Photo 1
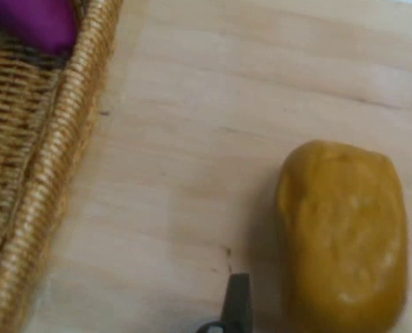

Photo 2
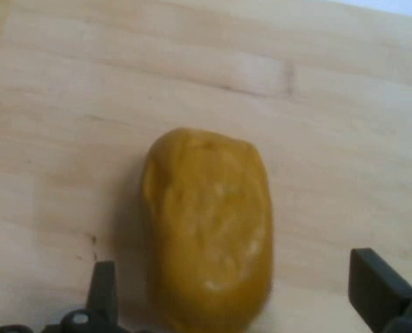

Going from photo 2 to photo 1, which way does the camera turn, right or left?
Left
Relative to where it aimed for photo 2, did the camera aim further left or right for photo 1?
Left
